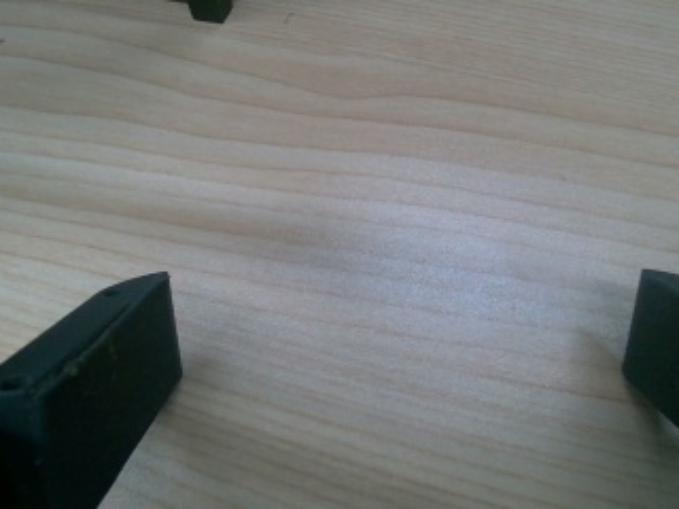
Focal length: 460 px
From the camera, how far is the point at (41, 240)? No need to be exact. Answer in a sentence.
The camera is separated from the point at (41, 240) by 11 centimeters.

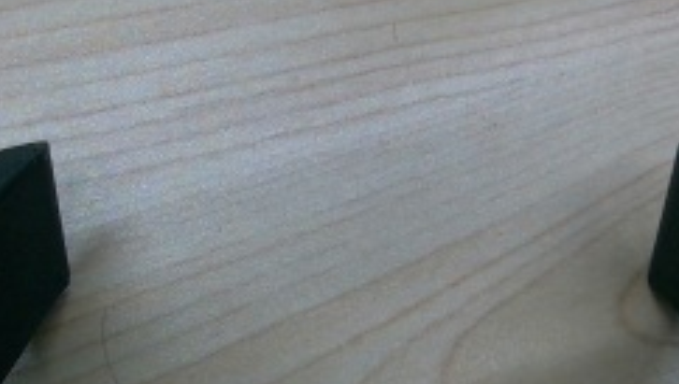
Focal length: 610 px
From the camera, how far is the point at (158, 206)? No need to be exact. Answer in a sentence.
The camera is separated from the point at (158, 206) by 10 centimeters.

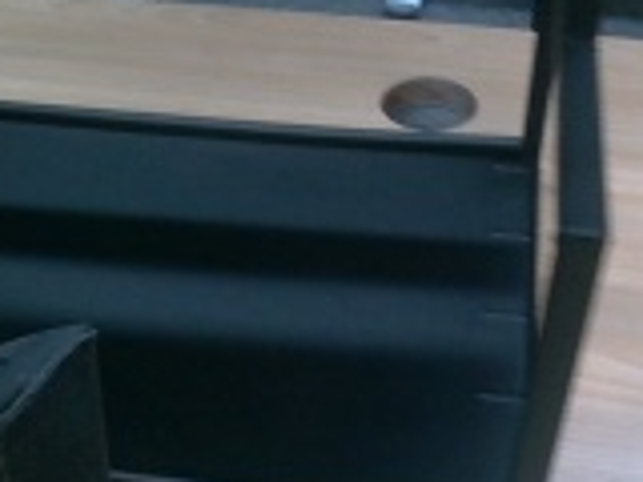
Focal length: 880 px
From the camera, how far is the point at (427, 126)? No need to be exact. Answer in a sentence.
The camera is separated from the point at (427, 126) by 41 centimeters.

